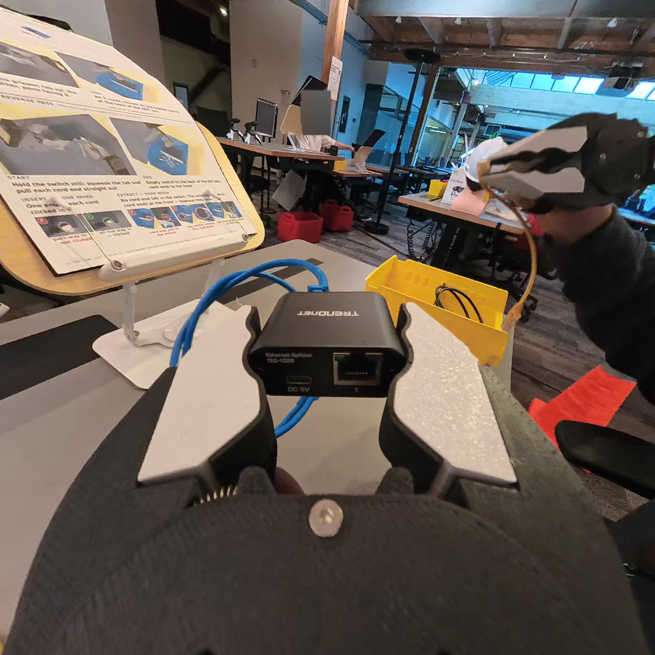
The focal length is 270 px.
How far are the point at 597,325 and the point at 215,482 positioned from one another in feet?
1.677

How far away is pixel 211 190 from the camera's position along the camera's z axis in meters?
0.447

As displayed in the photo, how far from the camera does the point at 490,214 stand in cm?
178.2

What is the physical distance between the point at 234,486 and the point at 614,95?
8354 millimetres

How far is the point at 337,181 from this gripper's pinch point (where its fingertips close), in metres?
3.468

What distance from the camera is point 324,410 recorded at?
1.345ft

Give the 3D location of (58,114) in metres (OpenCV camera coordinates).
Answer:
(-0.315, -0.249, 0.321)

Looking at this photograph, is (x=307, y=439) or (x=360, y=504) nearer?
(x=360, y=504)

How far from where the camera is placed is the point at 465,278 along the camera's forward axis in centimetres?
65.8

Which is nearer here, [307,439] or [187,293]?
[307,439]

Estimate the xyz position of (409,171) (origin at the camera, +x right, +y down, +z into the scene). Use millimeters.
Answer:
(1395, -2643, 4654)

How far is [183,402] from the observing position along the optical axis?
0.247 feet

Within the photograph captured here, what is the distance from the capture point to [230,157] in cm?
263.5

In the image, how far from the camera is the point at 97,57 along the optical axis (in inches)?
16.55

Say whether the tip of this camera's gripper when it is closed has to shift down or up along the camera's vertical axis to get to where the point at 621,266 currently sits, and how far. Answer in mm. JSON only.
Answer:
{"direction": "up", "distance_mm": 63}

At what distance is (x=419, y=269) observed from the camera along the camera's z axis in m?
0.706

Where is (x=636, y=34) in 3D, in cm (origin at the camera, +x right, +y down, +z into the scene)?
(470.3, -444.8, 417.9)

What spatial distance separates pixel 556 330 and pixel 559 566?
3014 mm

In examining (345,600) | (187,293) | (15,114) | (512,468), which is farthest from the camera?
(187,293)

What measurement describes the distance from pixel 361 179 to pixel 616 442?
428.1 cm

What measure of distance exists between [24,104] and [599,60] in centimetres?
809.2

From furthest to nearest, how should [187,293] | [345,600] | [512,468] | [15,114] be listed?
[187,293], [15,114], [512,468], [345,600]

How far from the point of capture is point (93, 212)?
1.050 feet

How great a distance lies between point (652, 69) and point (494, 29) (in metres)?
2.636

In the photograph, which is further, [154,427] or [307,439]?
[307,439]

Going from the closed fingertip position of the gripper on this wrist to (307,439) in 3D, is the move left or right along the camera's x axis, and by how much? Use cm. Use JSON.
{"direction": "left", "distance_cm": 2.7}

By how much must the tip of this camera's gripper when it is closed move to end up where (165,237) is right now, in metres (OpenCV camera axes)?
(-0.216, -0.109, 0.224)
